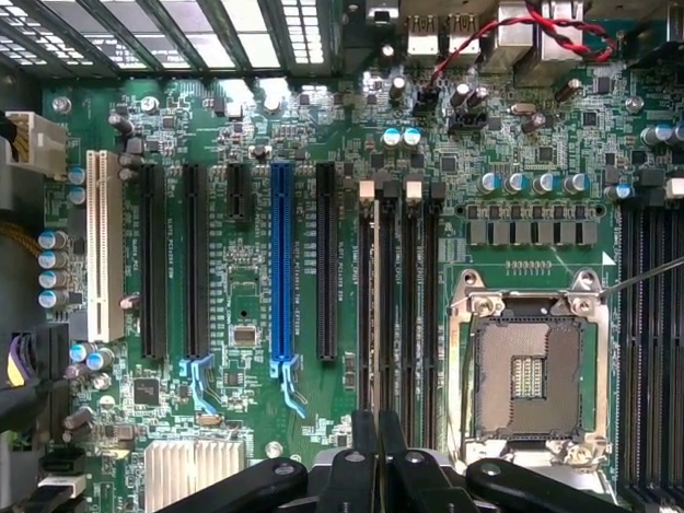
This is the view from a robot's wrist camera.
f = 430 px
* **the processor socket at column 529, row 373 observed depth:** 20.3 cm
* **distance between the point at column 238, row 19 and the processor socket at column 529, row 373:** 19.6 cm
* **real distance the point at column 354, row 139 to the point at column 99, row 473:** 20.2 cm
